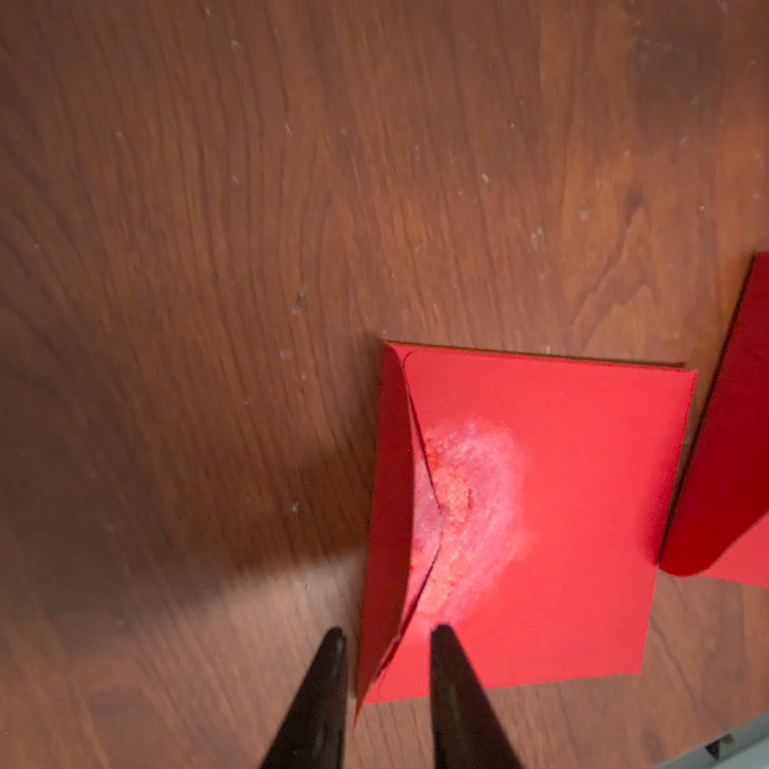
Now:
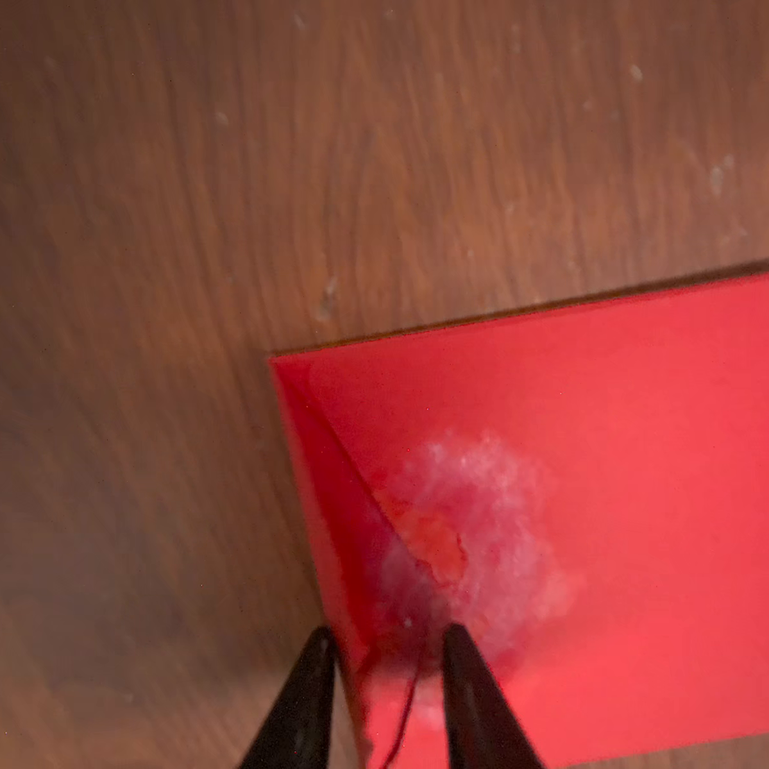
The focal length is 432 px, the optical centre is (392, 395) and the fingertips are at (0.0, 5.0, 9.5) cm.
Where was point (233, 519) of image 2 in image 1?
[223, 460]
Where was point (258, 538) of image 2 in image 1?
[241, 475]
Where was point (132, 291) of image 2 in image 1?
[160, 287]
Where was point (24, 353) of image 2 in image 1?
[70, 327]
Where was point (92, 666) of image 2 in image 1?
[90, 593]
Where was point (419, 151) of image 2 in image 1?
[361, 211]
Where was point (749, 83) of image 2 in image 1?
[546, 189]
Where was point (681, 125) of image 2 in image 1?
[512, 209]
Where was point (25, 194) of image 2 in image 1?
[89, 217]
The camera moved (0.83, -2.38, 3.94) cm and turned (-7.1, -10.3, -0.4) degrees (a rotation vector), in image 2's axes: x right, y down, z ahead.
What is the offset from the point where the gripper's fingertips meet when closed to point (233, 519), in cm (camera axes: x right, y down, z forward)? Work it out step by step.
In image 1: (223, 460)
Lens distortion: small
With the camera's turn undone = (223, 460) rotated by (7.1, 10.3, 0.4) degrees = (309, 403)
Parallax in y = 403 - 519 = -116 px
Pixels from centre = 403 - 395 = 8 px
Depth = (focal length * move down - pixels from centre * move ahead) / parallax = (432 * (-2.38) - 8 * 3.94) / (-116) = (-1028.16 - 31.52) / (-116) = -1059.68 / (-116) = 9.1 cm
Right of the camera ≈ -3.4 cm
Down from the camera ≈ 2.4 cm
Offset = (right, down, depth) - fingertips = (-3.4, 2.4, 9.1) - (0.0, 5.0, 9.5) = (-3.4, -2.6, -0.4) cm
Between the fingers? no
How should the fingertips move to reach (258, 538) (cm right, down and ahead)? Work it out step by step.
In image 1: (241, 475)
Lens distortion: small
With the camera's turn undone = (241, 475) rotated by (7.1, 10.3, 0.4) degrees = (325, 417)
Parallax in y = 417 - 538 = -121 px
Pixels from centre = 417 - 395 = 22 px
Depth = (focal length * move down - pixels from centre * move ahead) / parallax = (432 * (-2.38) - 22 * 3.94) / (-121) = (-1028.16 - 86.68) / (-121) = -1114.84 / (-121) = 9.2 cm
Right of the camera ≈ -2.9 cm
Down from the camera ≈ 2.9 cm
Offset = (right, down, depth) - fingertips = (-2.9, 2.9, 9.2) - (0.0, 5.0, 9.5) = (-2.9, -2.1, -0.3) cm
Between the fingers? no
